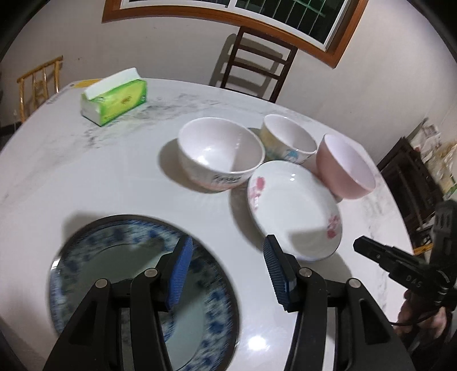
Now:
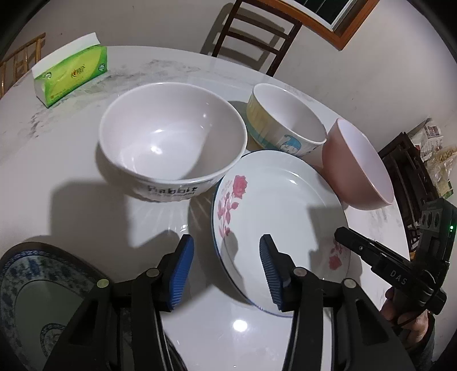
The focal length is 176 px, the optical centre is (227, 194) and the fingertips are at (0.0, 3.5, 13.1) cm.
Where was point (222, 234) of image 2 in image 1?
[254, 210]
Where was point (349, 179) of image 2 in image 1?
[337, 179]
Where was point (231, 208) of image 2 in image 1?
[256, 196]
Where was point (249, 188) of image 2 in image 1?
[267, 185]
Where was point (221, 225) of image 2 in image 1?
[253, 204]
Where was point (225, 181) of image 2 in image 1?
[252, 178]
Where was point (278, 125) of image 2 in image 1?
[282, 144]
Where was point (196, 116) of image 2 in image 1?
[228, 140]
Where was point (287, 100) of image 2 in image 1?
[287, 125]
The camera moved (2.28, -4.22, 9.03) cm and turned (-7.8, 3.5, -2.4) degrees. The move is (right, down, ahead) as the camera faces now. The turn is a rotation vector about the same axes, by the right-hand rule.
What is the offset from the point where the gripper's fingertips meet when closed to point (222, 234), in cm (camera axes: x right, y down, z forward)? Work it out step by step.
Same point in image 1: (254, 210)
Lens distortion: small
Corrected for the turn = (254, 210) rotated by (7.8, -3.5, 2.4) degrees = (243, 187)
Parallax in y = 187 - 234 = -47 px
Pixels from centre = 187 - 194 = -7 px
Depth = (focal length * move down - pixels from centre * move ahead) / parallax = (176 * (-4.22) - (-7) * 9.03) / (-47) = (-742.72 - (-63.21)) / (-47) = -679.51 / (-47) = 14.5 cm
Right of the camera = (x - centre x) * depth / focal length = (222 - 227) * 14.5 / 176 = -0.4 cm
Down from the camera = (y - centre y) * depth / focal length = (234 - 194) * 14.5 / 176 = 3.3 cm
From the fingertips = (right, down, depth) - fingertips = (-0.4, 3.3, 14.5) - (0.0, 3.5, 13.1) = (-0.4, -0.2, 1.4) cm
Between the fingers? maybe
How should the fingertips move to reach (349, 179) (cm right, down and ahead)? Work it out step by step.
Same point in image 1: (337, 179)
Lens distortion: too large to triangulate
Estimated depth ≈ 17.6 cm
Right of the camera ≈ 14.8 cm
Down from the camera ≈ -1.7 cm
From the fingertips = (right, down, depth) - fingertips = (14.8, -1.7, 17.6) - (0.0, 3.5, 13.1) = (14.8, -5.2, 4.5) cm
Between the fingers? no
